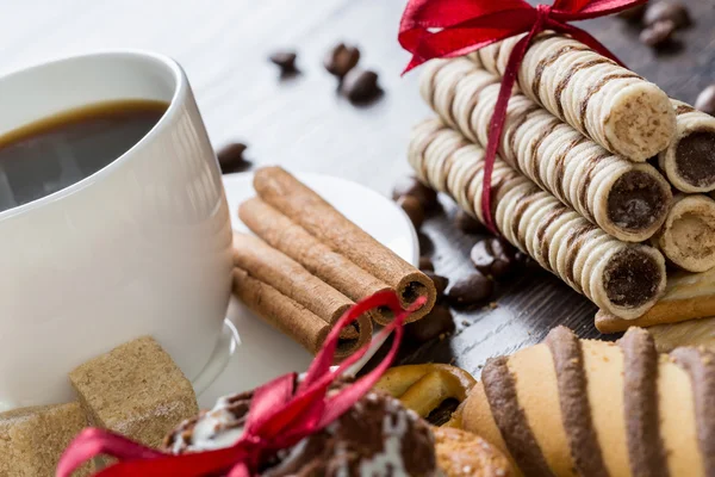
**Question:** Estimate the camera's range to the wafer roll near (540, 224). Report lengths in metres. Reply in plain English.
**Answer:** Maybe 0.443 m.

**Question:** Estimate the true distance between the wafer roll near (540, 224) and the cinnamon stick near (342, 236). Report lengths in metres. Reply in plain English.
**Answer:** Close to 0.059 m.

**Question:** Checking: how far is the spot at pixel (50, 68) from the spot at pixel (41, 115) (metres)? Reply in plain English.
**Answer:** Best guess: 0.014 m.

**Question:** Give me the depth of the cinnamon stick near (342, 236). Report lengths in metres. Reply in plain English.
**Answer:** It's about 0.463 m away.

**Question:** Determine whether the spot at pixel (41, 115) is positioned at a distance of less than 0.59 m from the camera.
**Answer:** yes

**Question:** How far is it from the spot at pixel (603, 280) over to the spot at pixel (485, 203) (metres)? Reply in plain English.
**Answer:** Estimated: 0.059 m.

